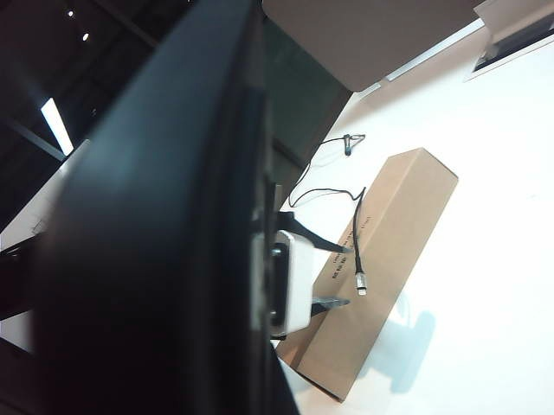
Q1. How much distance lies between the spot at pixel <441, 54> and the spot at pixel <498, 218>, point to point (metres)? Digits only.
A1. 0.526

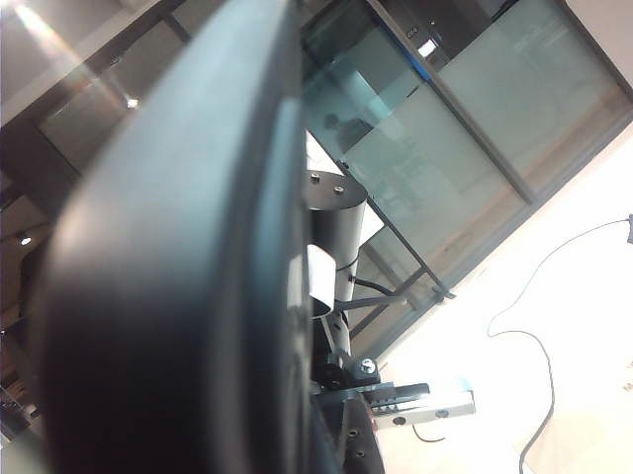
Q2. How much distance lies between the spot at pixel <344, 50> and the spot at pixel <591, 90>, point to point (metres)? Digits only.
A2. 1.435

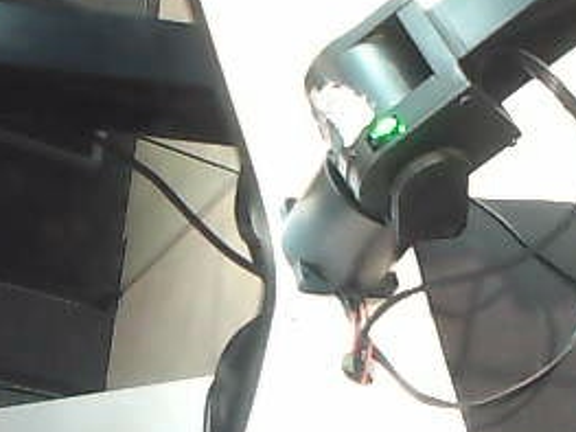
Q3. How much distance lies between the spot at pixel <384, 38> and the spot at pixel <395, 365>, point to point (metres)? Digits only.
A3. 0.164

